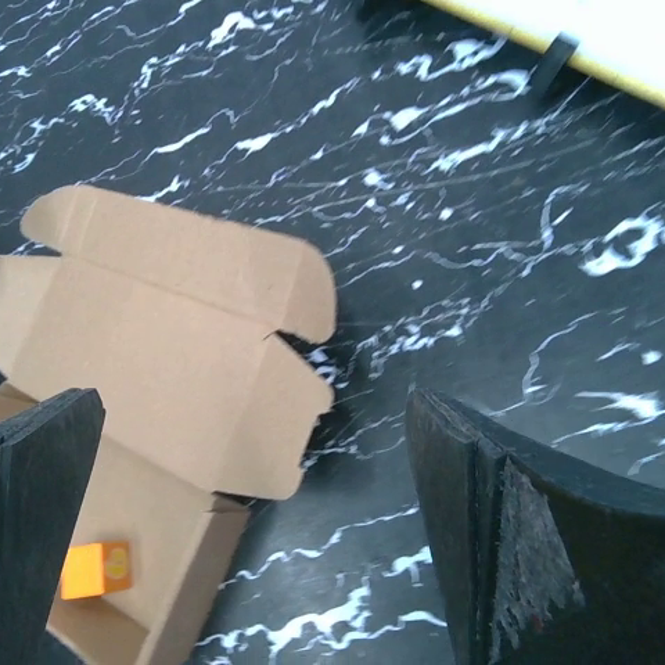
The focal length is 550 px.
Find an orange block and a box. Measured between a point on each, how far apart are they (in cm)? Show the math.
Orange block: pixel (99, 567), depth ~ 31.4 cm
Box: pixel (162, 304), depth ~ 32.0 cm
Difference in the image plane ~ 15.7 cm
Depth difference = 32.0 - 31.4 = 0.6 cm
Distance = sqrt(difference in the image plane**2 + depth difference**2) = sqrt(15.7**2 + 0.6**2) = 15.7 cm
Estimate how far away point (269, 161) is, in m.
0.396
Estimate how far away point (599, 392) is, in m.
0.277
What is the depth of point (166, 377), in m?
0.307
